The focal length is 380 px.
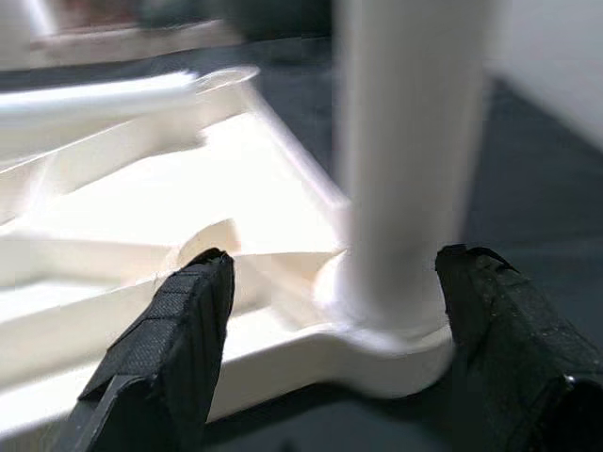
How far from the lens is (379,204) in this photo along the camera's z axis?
0.362ft

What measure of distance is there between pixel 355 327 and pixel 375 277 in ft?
0.08

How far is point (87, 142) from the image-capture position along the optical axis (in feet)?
0.94

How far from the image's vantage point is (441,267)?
100 mm

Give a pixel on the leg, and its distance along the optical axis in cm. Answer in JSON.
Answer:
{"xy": [406, 189], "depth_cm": 10.5}

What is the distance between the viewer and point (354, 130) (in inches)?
4.17

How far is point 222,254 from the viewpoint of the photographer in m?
0.10

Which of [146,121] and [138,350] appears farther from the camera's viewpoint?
[146,121]

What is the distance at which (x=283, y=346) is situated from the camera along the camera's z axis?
0.13 meters

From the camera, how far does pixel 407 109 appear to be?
95 millimetres

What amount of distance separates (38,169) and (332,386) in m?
0.26

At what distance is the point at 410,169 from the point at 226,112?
0.28 meters

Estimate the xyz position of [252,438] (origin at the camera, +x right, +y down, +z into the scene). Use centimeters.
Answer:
(-1.8, 7.4, 12.8)

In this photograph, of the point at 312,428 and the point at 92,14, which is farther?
the point at 92,14

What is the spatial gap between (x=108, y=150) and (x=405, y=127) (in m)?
0.27

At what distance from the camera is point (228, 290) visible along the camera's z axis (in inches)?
3.86

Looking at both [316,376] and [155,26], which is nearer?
[316,376]

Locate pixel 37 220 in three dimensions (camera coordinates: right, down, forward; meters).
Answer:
(-0.173, -0.002, 0.239)
